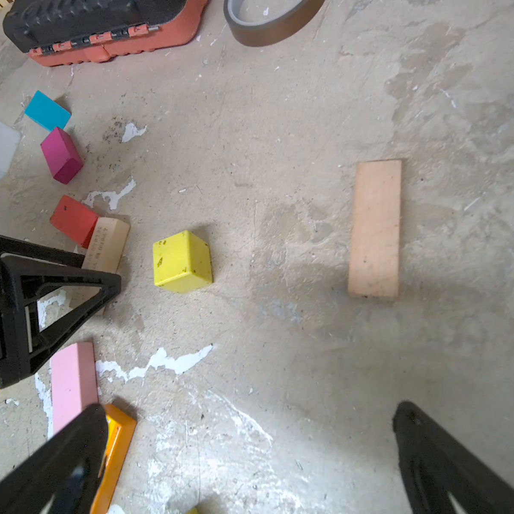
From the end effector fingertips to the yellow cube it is one hundred nine millimetres.
